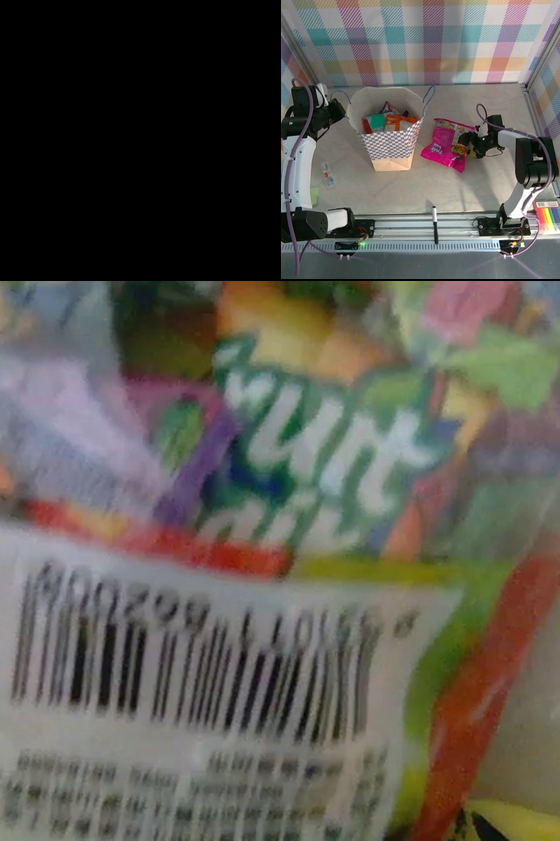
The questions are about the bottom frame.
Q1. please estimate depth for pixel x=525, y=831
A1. 8.2 cm.

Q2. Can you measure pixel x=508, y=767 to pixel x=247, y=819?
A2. 4.7 cm.

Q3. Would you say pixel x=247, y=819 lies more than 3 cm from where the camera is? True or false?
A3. True.

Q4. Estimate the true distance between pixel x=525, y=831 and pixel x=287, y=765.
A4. 3.7 cm.

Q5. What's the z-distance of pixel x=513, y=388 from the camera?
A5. 6.5 cm.

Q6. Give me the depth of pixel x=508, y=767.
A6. 9.4 cm.

